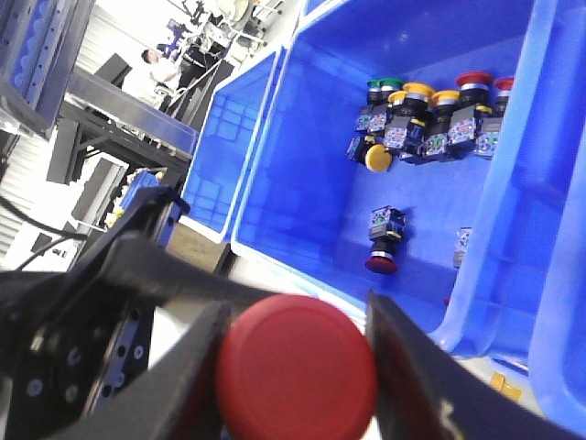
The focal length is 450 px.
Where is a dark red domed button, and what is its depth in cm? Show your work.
Position in the image: (296, 375)
Edges: (218, 367), (374, 367)
Apparent size = 374 − 218 = 156 px
Real size ≈ 3.4 cm
Depth = focal length × real size / apparent size = 450 × 3.4 / 156 = 9.8 cm
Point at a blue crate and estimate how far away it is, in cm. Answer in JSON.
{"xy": [236, 114], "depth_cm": 107.4}
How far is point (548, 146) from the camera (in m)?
0.25
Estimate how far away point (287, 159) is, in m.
0.64
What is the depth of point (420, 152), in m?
0.54
